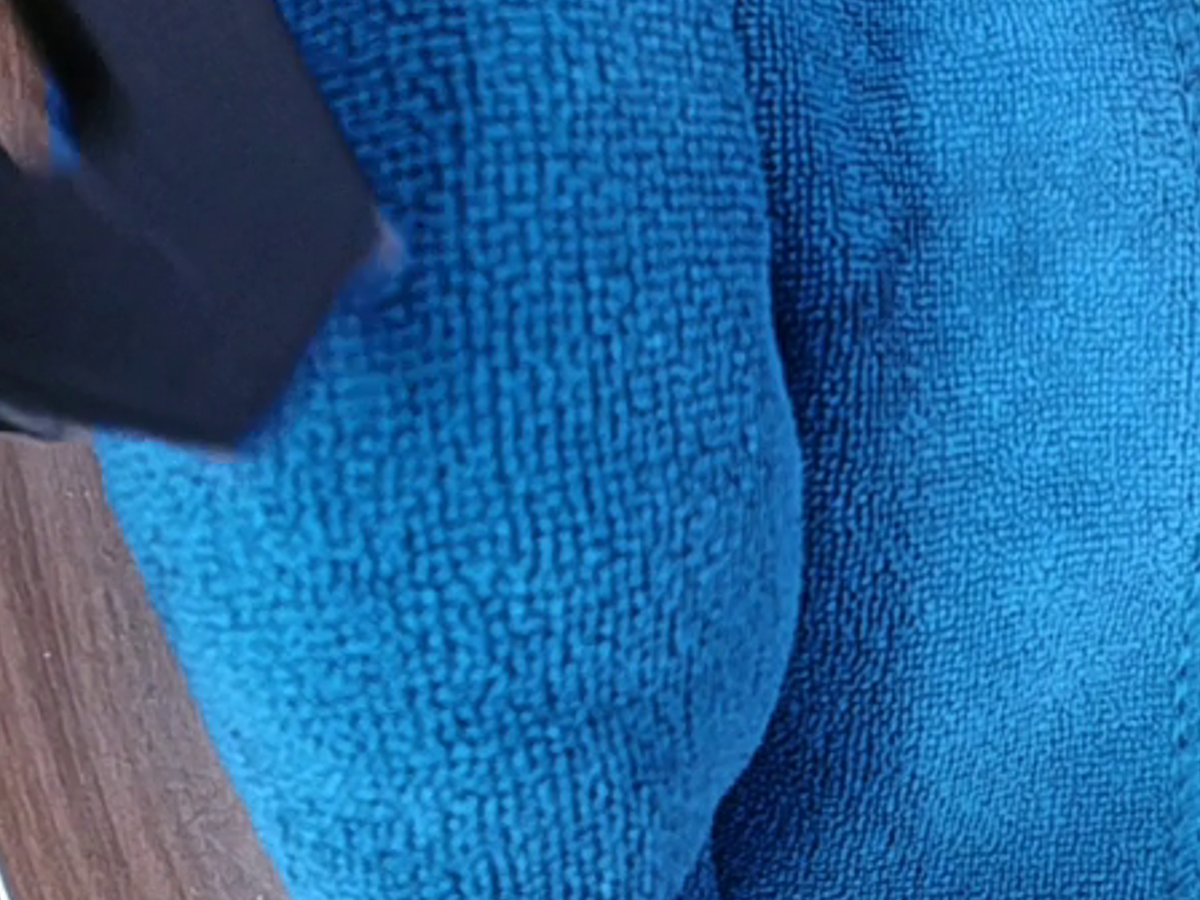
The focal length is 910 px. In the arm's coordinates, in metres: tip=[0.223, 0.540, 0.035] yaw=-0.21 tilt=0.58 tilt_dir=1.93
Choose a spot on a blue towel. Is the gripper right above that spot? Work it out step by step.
Blue towel: pixel (783, 127)
Where the gripper would land: (546, 772)
Offset right in the image ≈ 0.032 m
Offset up in the image ≈ 0.079 m
Image right, in the arm's axes = (cos(yaw), sin(yaw)) = (cos(-0.21), sin(-0.21)) = (0.978, -0.208)
Image up, in the arm's axes = (-sin(yaw), cos(yaw)) = (0.208, 0.978)
Move = offset right × image right + offset up × image up = 0.032 × (0.978, -0.208) + 0.079 × (0.208, 0.978) = (0.048, 0.071) m
Goal = tip + move = (0.223, 0.540) + (0.048, 0.071) = (0.271, 0.611) m
Length of the move = √(0.048² + 0.071²) = 0.086 m
Lined up (within 0.02 m)? 0.086 ≥ 0.02, so no
